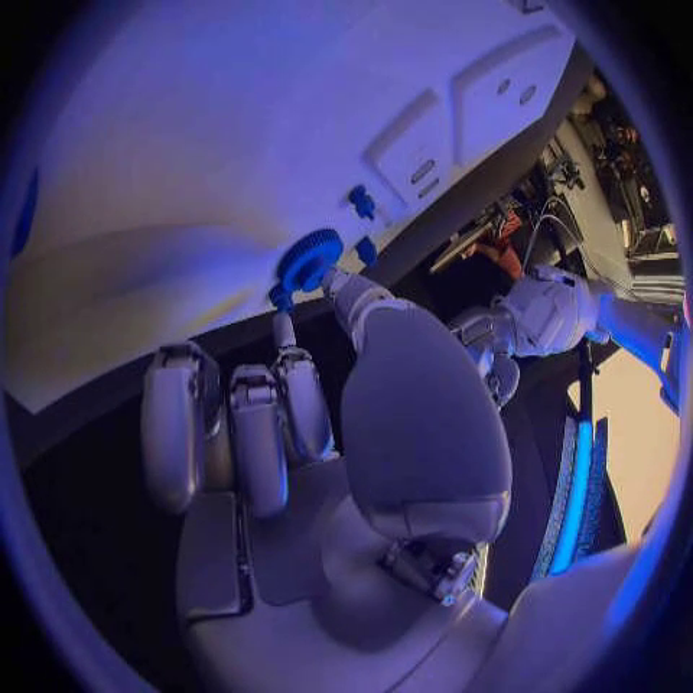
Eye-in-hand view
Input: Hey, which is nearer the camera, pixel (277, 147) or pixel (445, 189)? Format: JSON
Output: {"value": "pixel (277, 147)"}
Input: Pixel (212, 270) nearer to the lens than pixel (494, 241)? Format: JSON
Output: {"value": true}
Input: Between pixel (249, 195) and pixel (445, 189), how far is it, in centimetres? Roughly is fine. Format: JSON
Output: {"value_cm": 23}
